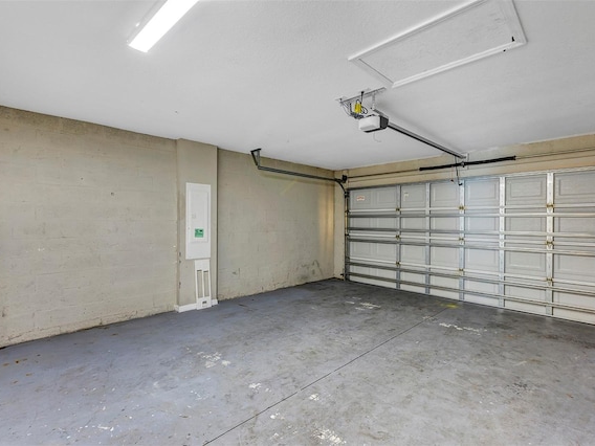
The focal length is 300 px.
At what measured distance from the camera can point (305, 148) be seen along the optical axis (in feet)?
16.3

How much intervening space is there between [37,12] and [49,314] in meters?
3.15

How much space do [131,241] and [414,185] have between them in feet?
16.0

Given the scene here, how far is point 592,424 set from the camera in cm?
192

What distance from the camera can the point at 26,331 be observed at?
3.42m

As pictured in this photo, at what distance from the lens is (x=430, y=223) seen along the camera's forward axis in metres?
5.51

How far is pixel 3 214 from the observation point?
10.8 ft

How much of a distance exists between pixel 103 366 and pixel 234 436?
1.66 meters

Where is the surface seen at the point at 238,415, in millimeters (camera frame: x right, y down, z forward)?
(-404, 1328, 2090)

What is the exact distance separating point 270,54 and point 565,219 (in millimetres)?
4602

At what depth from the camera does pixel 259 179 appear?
570cm

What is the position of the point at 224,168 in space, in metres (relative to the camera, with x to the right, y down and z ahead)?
(-1.24, -0.95, 5.20)

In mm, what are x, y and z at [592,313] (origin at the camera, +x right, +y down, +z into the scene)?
(4000, 1226, 3870)

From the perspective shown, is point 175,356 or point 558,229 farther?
point 558,229

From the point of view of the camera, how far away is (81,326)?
3750mm

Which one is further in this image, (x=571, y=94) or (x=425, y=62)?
(x=571, y=94)

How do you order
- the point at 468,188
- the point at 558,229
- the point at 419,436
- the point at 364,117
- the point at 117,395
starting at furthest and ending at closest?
1. the point at 468,188
2. the point at 558,229
3. the point at 364,117
4. the point at 117,395
5. the point at 419,436

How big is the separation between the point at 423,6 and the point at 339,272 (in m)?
5.98

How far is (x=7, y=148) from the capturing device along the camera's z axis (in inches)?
131

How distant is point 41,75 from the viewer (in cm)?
260

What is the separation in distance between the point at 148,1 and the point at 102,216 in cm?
301

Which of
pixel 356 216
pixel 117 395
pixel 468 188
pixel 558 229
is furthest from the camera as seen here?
pixel 356 216

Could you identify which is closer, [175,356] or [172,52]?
[172,52]
